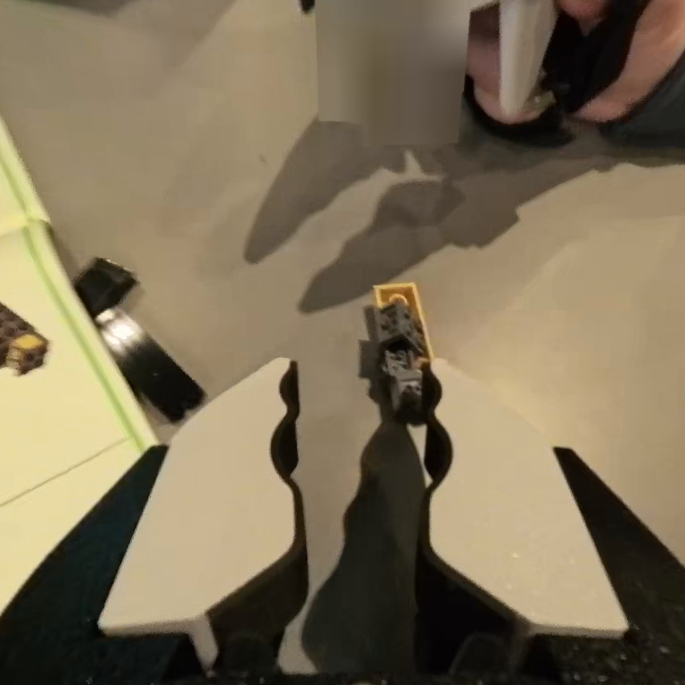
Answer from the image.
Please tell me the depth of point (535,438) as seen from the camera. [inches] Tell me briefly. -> Point (535,438) lies at roughly 3.6 in from the camera.
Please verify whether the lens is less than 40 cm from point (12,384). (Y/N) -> Y.
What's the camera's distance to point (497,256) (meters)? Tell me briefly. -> Point (497,256) is at a depth of 0.200 m.
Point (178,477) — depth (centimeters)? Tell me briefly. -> Point (178,477) sits 8.4 cm from the camera.
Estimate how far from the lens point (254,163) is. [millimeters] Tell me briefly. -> Point (254,163) lies at roughly 227 mm from the camera.
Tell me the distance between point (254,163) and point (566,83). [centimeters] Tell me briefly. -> Taking depth into account, point (254,163) and point (566,83) are 13.3 cm apart.
